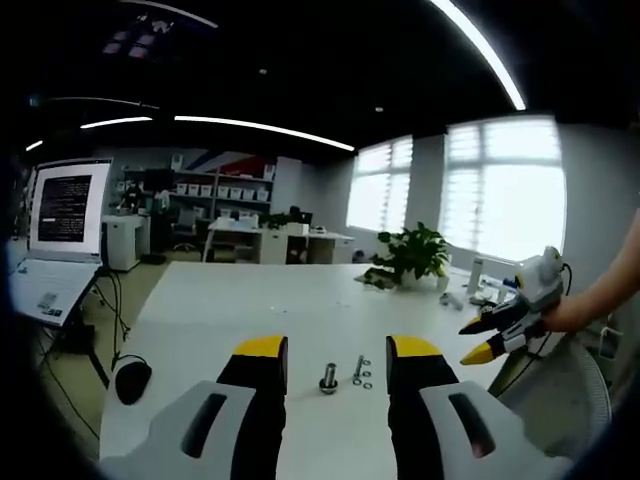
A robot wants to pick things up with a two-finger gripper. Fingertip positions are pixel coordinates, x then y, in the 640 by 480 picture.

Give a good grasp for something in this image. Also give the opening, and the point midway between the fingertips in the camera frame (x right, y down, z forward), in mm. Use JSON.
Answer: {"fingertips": [[316, 375], [342, 380]], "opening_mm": 49, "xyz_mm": [-11, 248, 336]}

